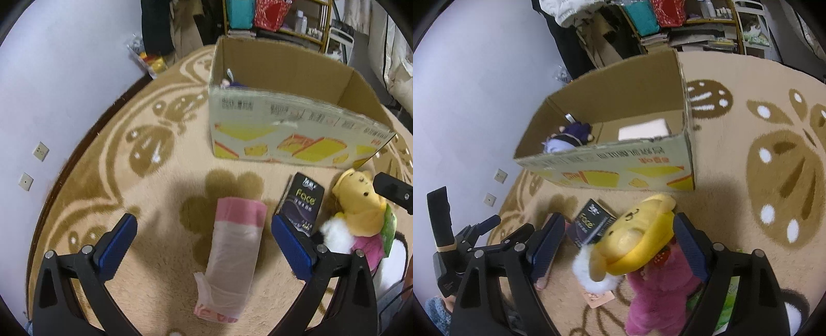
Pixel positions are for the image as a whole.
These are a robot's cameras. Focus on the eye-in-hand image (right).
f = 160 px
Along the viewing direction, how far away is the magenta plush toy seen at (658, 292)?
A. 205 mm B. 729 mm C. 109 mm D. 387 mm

C.

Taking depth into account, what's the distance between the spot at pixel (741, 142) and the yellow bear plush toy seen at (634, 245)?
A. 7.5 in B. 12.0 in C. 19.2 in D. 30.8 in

A.

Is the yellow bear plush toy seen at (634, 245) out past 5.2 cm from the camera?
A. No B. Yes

B.

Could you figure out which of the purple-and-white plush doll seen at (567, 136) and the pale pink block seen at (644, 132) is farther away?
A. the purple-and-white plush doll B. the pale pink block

A.

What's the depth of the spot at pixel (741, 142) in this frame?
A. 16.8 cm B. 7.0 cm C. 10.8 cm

A.

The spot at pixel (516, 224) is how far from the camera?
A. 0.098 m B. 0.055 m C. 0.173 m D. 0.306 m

D.

